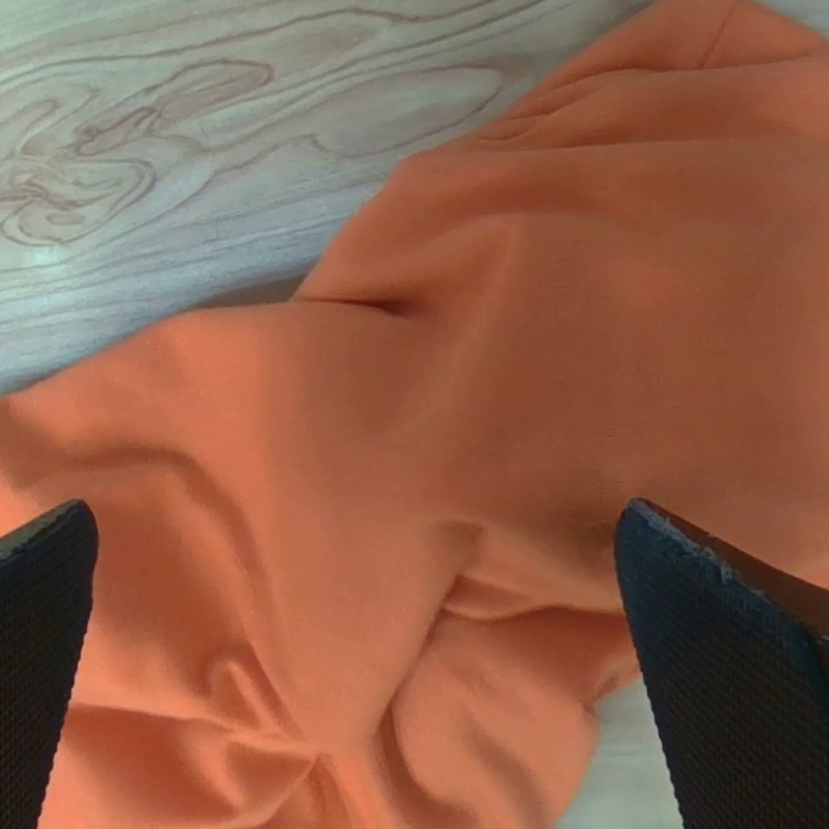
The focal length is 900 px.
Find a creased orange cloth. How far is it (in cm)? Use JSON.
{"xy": [646, 299], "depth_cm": 17.8}
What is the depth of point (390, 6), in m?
0.192
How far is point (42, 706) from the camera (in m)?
0.121
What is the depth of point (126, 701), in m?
0.212
